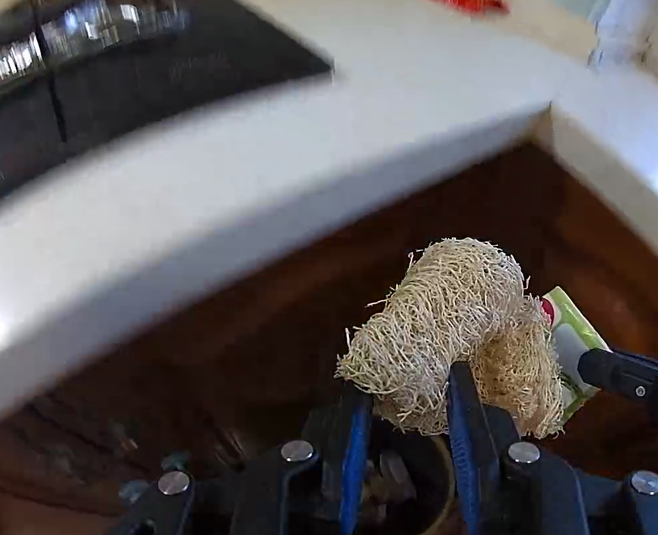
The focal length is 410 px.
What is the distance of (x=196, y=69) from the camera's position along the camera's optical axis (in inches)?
8.67

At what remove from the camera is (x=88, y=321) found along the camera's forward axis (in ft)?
0.462

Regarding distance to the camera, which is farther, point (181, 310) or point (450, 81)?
point (450, 81)

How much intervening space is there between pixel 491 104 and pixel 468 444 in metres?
0.240

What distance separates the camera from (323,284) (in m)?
0.281

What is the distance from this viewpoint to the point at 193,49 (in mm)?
235

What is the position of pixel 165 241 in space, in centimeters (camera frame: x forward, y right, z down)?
(15.1, -6.4, -1.0)

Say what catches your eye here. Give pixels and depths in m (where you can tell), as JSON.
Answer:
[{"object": "black gas stove", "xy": [74, 50]}, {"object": "round trash bin", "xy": [405, 500], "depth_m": 0.681}, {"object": "tan loofah scrubber", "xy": [458, 328], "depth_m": 0.121}, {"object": "cream counter", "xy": [207, 196], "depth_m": 0.166}]

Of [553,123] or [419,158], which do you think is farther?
[553,123]

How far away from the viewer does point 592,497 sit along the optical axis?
5.8 cm

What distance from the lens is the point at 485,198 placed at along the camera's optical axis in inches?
14.32

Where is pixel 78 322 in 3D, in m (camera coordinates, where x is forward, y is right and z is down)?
(0.137, -0.099, 0.021)

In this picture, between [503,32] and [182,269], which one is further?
[503,32]

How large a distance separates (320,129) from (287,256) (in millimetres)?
69

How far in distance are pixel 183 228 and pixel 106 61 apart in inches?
6.60

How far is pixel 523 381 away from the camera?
0.408 feet

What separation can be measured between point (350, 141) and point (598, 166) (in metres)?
0.197

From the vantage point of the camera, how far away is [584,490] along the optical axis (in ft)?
0.196
